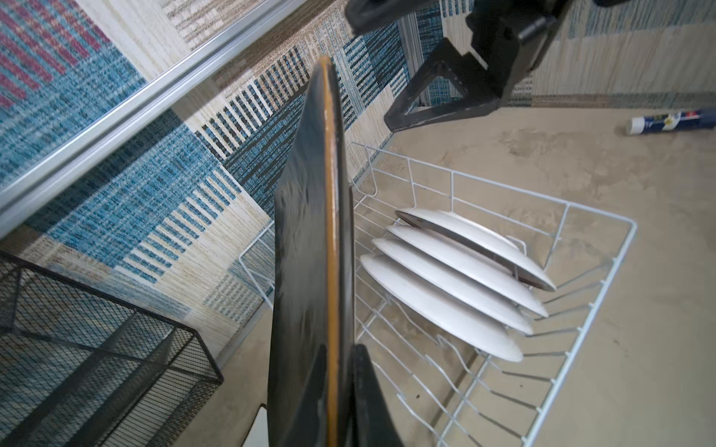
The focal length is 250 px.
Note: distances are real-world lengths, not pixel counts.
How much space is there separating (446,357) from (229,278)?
407 mm

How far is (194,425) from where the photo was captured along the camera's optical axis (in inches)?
17.19

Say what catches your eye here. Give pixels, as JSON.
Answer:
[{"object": "blue-and-white tube", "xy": [670, 120]}, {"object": "plate", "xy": [310, 270]}]

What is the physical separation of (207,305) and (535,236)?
58.7cm

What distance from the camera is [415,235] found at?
26.7 centimetres

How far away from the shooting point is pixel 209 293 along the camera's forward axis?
481mm

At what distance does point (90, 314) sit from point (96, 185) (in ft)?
0.57

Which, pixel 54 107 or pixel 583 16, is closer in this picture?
pixel 54 107

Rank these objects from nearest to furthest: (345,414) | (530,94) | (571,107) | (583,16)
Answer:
(345,414) < (583,16) < (571,107) < (530,94)

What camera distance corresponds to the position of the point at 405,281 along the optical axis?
238 millimetres

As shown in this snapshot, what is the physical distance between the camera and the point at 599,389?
0.895 feet

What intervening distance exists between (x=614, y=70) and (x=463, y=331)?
607 millimetres

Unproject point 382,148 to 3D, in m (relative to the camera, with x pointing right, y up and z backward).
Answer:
(0.108, 0.181, -0.715)

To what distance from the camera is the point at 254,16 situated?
36.0 cm

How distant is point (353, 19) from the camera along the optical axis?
0.11m

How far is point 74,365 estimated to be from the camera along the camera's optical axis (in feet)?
1.20

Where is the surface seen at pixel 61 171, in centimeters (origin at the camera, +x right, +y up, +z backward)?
(-31.5, 4.6, -27.8)

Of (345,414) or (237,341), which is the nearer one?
(345,414)
